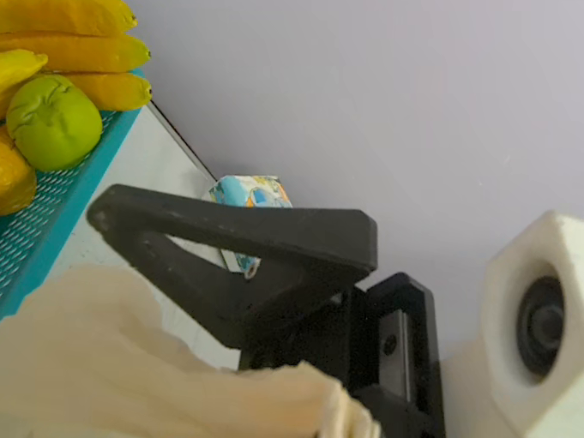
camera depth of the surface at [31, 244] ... 16.3 inches
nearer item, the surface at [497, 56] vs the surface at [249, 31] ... the surface at [497, 56]
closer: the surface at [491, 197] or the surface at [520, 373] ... the surface at [520, 373]
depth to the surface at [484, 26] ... 22.6 inches
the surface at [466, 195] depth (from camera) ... 25.9 inches
